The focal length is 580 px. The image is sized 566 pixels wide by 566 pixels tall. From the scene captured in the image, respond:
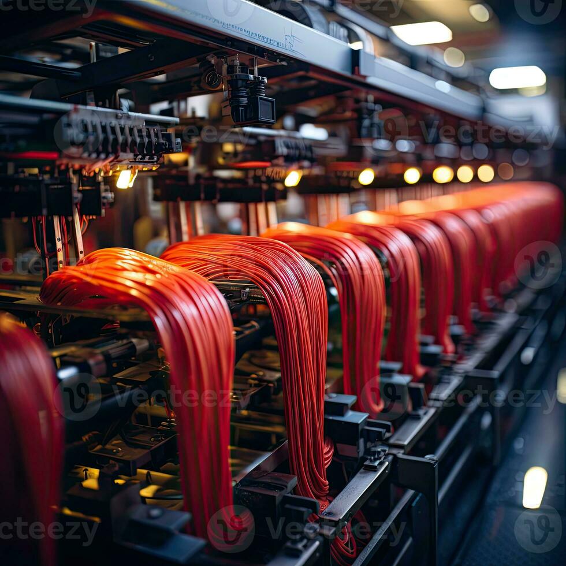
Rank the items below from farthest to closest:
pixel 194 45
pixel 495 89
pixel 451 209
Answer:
1. pixel 495 89
2. pixel 451 209
3. pixel 194 45

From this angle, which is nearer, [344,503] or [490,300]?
[344,503]

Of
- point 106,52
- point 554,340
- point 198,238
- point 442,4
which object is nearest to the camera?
point 198,238

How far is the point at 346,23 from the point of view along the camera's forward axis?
1883mm

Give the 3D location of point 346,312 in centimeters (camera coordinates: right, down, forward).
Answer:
(17, 8, 159)

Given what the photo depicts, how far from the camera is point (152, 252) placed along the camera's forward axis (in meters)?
2.74

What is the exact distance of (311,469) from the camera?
1281 millimetres

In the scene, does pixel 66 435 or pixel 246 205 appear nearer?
pixel 66 435

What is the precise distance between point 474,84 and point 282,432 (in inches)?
123

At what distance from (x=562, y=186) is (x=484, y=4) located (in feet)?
14.7

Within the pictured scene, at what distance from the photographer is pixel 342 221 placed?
205 centimetres

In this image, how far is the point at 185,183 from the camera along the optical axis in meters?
1.92

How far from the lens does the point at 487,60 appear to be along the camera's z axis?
6250mm

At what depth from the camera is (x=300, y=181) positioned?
8.41 ft

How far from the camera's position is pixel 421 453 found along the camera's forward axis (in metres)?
2.26

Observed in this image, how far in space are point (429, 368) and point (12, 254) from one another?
1.85 meters

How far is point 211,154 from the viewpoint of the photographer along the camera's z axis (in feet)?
6.55

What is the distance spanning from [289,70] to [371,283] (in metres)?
0.62

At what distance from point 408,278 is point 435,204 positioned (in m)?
1.82

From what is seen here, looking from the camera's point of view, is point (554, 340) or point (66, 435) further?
point (554, 340)

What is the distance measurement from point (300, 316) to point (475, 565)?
1419 mm

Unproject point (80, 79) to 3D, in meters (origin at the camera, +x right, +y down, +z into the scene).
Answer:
(-0.47, -0.47, 1.34)

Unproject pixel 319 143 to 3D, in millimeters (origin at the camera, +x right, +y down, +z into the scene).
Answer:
(158, -609, 2516)
